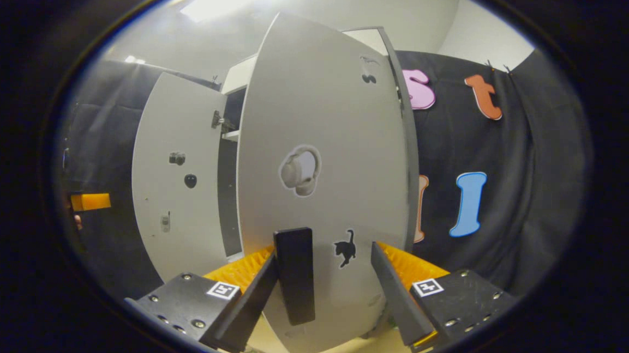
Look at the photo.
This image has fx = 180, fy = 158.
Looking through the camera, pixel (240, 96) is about 46.8 centimeters away.
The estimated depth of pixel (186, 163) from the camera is 34.5 centimeters.
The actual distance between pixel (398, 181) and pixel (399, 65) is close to 27.4 centimeters.
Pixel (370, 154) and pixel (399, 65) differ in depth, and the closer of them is pixel (370, 154).
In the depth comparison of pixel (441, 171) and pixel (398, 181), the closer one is pixel (398, 181).
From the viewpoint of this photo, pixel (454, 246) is 49.7 centimeters away.
